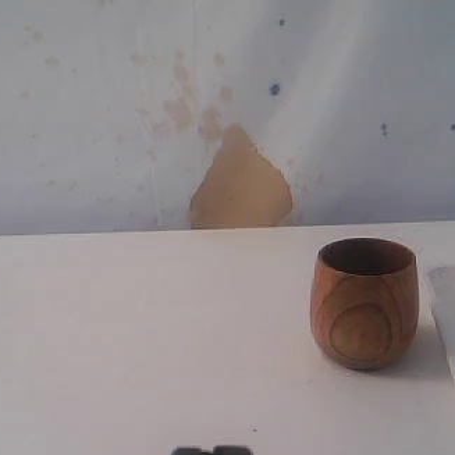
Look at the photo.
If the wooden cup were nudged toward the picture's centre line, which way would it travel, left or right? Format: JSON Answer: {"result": "left"}
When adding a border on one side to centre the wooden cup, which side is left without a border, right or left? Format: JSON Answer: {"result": "left"}
